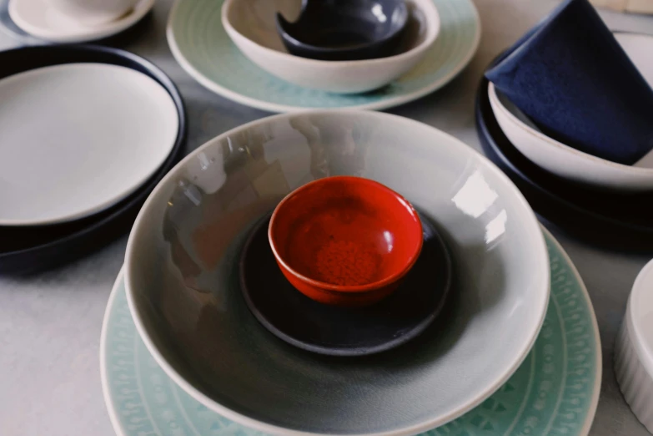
the black plate rim at 348,349 vs the red bowl at 344,240 nearer - The black plate rim.
the mint green plate rim at 450,428 span - 25.7 cm.
depth to the black plate at 344,321 - 39.3 cm.
the mint green plate at 509,410 major axis length - 26.4 cm.
required jaw opening for the black plate at 344,321 - 11.0 cm.
